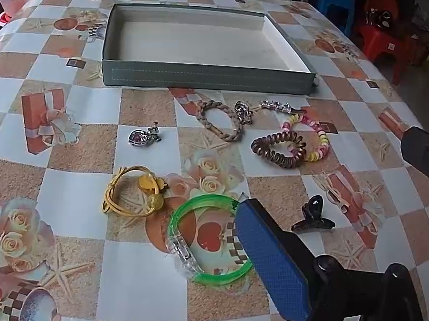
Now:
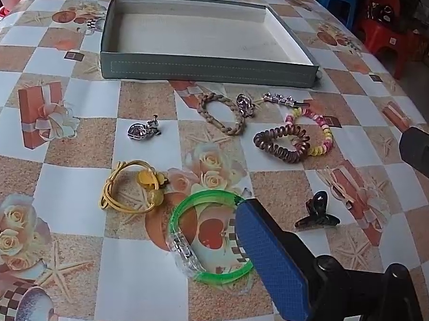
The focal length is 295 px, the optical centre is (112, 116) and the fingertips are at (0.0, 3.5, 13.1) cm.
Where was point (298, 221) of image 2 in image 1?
[294, 224]
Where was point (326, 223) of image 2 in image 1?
[321, 226]
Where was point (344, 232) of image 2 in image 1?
[339, 235]
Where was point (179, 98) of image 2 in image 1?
[178, 105]
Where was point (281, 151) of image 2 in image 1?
[278, 157]
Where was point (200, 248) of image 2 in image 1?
[199, 250]
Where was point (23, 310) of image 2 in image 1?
[27, 310]
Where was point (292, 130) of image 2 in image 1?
[289, 136]
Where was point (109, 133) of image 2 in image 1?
[111, 139]
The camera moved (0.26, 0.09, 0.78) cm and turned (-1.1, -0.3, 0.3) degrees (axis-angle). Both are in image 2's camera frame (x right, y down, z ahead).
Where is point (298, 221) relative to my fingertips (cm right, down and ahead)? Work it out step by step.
Same point in image 1: (294, 224)
Lens distortion: too large to triangulate
Estimated depth ≈ 19.7 cm
Right of the camera ≈ 15.4 cm
Down from the camera ≈ 8.7 cm
Offset = (right, down, depth) - fingertips = (15.4, 8.7, 19.7) - (0.0, 3.5, 13.1) = (15.4, 5.2, 6.6) cm
Would closing now pinch that exact spot? no
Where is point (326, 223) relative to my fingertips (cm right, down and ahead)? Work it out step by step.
Same point in image 1: (321, 226)
Lens distortion: too large to triangulate
Estimated depth ≈ 19.1 cm
Right of the camera ≈ 18.3 cm
Down from the camera ≈ 9.2 cm
Offset = (right, down, depth) - fingertips = (18.3, 9.2, 19.1) - (0.0, 3.5, 13.1) = (18.3, 5.7, 6.0) cm
Would closing now pinch that exact spot? no
